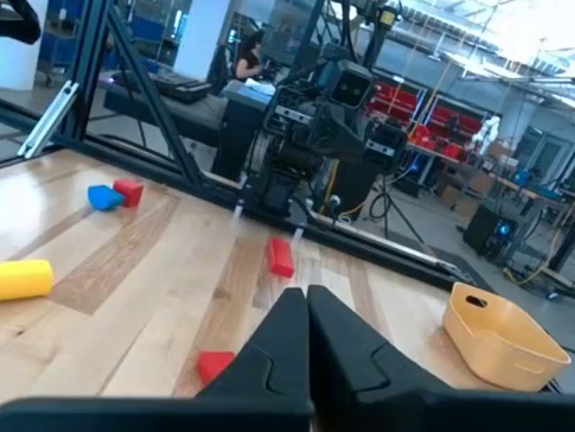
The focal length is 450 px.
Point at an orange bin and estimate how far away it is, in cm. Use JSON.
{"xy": [514, 354], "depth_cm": 49.9}
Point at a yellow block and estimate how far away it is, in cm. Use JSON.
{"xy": [13, 279], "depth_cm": 35.2}
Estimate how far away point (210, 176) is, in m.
0.821
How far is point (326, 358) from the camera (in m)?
0.075
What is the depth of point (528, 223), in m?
4.036
